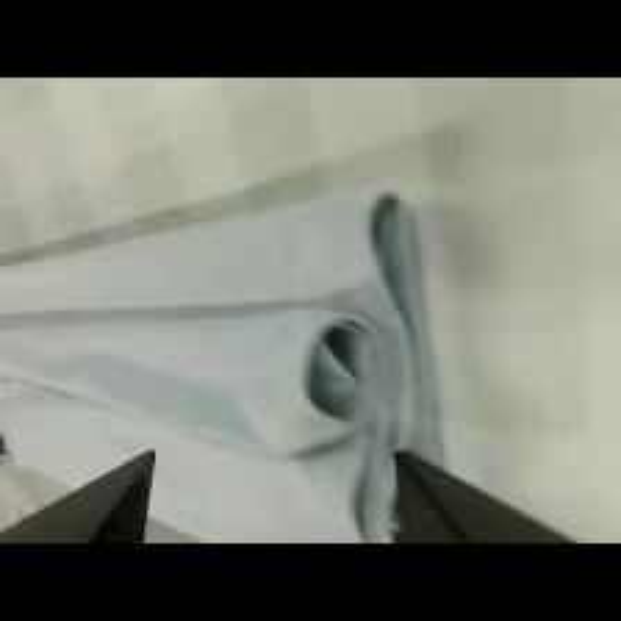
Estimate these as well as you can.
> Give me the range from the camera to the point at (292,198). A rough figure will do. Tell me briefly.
Somewhere near 242 millimetres.
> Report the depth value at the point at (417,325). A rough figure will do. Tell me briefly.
Roughly 225 millimetres.
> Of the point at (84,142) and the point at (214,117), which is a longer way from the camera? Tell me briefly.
The point at (84,142) lies farther out.
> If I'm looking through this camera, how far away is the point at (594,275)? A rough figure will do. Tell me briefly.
I'd estimate 176 millimetres.
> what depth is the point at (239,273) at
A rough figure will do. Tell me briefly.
Around 279 millimetres.
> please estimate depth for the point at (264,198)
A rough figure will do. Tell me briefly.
Looks like 252 millimetres.
